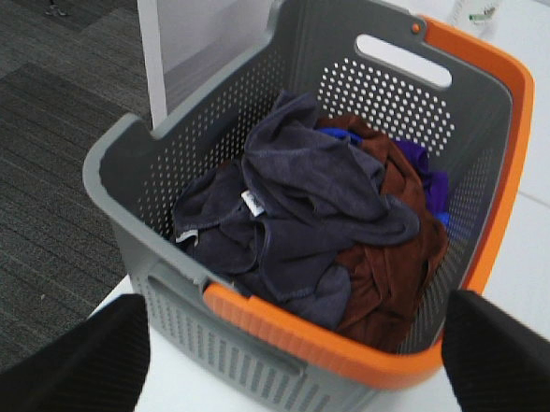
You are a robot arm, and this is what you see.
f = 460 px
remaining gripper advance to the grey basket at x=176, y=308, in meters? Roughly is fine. 0.18
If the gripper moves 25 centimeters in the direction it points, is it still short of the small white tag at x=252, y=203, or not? yes
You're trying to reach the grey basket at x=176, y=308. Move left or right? left
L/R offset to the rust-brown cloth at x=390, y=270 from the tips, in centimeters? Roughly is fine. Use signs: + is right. 9
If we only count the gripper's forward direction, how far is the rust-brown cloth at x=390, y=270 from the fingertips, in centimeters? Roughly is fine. 27
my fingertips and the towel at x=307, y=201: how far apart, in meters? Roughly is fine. 0.32
